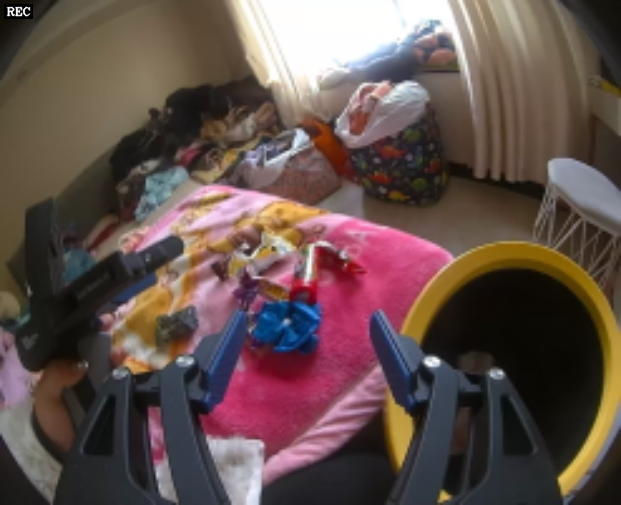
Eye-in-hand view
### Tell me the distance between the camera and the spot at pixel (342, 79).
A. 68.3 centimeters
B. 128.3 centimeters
B

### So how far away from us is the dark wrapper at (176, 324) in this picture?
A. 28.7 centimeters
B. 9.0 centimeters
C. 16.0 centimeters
A

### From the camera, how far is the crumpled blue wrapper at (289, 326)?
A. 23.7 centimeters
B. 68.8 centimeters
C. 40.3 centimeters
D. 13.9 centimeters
A

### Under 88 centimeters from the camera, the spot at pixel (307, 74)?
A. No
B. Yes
A

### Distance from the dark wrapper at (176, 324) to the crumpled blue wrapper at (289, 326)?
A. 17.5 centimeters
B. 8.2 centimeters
A

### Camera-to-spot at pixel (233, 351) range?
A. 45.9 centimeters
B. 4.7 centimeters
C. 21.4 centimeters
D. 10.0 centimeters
D

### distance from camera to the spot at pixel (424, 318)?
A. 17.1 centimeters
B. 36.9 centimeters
A

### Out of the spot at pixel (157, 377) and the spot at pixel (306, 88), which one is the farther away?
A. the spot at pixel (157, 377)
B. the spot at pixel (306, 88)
B

